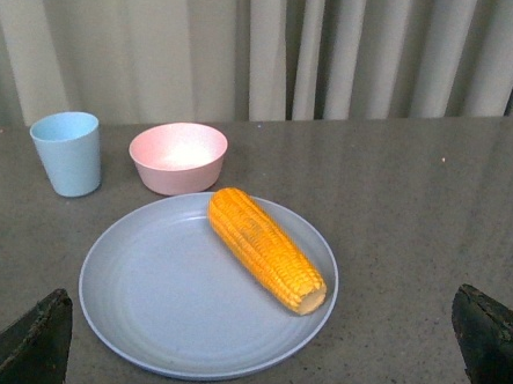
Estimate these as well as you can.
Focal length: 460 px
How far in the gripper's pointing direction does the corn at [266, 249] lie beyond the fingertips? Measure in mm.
roughly 252 millimetres
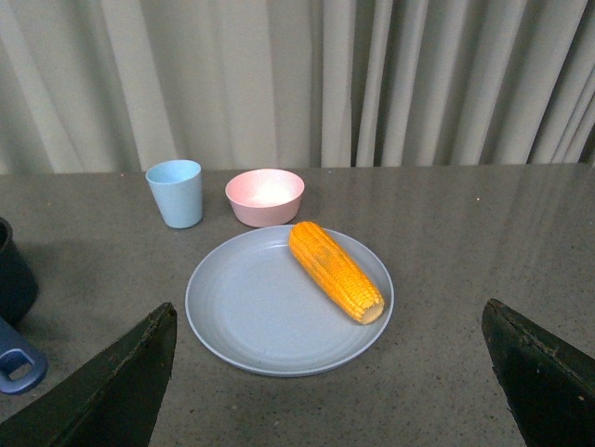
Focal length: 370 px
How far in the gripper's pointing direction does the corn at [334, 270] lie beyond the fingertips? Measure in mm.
roughly 253 millimetres
